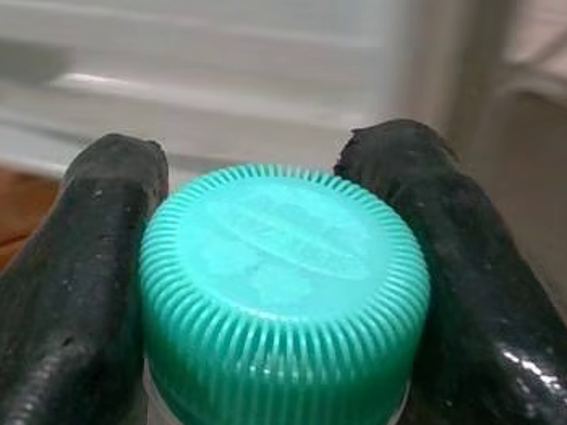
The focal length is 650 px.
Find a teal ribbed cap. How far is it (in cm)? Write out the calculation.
Position in the image: (287, 279)
Edge pixels: (144, 317), (423, 317)
Apparent size = 423 - 144 = 279 px
True size: about 2.7 cm
Depth = focal length * true size / apparent size = 650 * 2.7 / 279 = 6.3 cm
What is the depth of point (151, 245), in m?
0.07
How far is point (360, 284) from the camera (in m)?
0.06
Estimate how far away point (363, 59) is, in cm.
28.8
